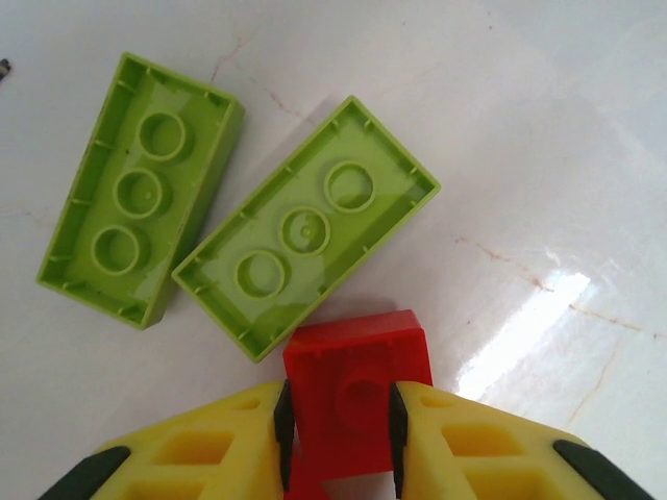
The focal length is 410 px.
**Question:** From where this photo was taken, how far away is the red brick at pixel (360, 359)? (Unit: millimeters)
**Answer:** Its depth is about 95 mm.

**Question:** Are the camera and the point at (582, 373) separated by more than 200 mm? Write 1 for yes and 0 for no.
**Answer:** 0

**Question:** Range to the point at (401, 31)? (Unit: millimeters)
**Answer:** That's 110 mm.

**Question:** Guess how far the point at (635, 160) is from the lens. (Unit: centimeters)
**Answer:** Roughly 10.8 cm.

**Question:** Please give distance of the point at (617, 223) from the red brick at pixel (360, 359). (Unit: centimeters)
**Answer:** Roughly 7.9 cm in a straight line.

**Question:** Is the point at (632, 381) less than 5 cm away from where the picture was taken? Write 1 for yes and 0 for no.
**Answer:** 0

